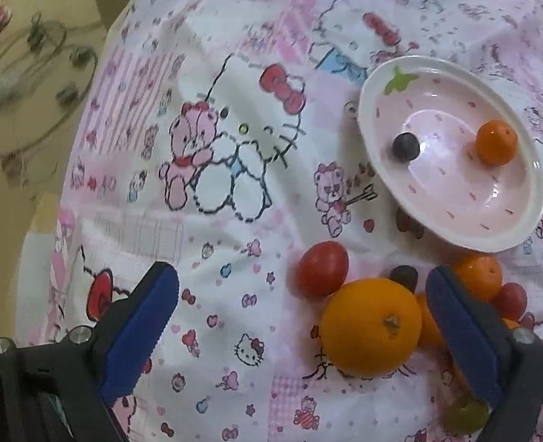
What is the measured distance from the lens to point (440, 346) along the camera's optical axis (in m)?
0.18

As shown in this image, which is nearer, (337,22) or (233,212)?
(233,212)

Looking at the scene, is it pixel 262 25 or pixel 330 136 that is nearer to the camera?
pixel 330 136

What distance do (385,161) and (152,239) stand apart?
0.18 m

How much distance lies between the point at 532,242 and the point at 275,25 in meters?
0.31

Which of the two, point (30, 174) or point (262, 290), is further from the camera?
point (30, 174)

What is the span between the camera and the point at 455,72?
266 mm

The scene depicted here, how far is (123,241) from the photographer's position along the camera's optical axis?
208mm

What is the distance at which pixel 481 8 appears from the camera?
32.3 centimetres

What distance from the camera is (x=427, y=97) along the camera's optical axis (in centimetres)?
27.3

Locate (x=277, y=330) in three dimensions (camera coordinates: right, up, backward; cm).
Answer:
(0.3, -6.6, -18.9)

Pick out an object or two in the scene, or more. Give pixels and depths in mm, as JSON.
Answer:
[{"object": "green grape", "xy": [463, 414], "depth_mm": 158}, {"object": "dark grape", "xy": [405, 147], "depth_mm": 234}, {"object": "bedspread", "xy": [245, 102], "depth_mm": 230}, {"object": "pink strawberry-shaped plate", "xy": [504, 233], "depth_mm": 213}]

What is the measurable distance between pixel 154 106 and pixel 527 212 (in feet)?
1.10

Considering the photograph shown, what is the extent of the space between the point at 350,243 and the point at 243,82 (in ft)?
0.47

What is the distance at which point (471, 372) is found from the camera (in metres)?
0.07

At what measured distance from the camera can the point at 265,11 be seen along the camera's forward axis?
0.27 meters

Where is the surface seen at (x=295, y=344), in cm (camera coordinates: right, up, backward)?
(1.4, -7.5, -18.7)

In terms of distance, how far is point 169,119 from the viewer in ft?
0.74
